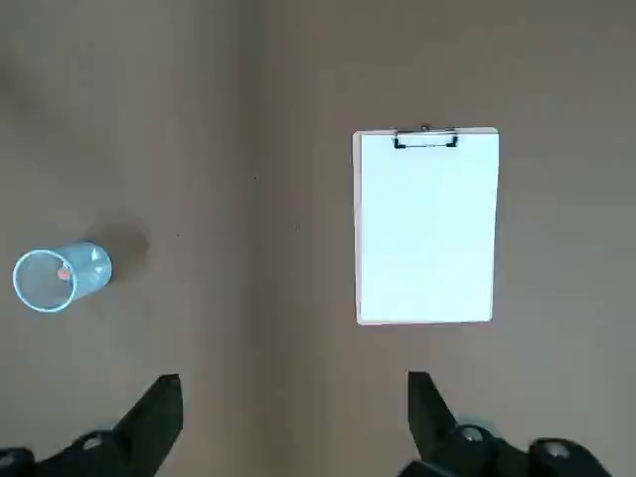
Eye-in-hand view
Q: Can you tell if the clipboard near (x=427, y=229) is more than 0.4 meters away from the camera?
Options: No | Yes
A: Yes
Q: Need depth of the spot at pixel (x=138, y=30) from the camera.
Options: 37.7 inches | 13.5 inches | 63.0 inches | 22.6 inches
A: 22.6 inches
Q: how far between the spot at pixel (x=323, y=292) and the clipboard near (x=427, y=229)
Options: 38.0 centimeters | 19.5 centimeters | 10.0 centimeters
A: 19.5 centimeters
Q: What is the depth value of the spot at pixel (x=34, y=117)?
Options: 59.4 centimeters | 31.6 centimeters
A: 59.4 centimeters
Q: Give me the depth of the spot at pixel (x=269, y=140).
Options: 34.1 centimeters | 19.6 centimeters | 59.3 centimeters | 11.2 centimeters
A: 59.3 centimeters
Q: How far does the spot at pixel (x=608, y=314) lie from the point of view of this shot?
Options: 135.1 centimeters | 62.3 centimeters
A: 62.3 centimeters
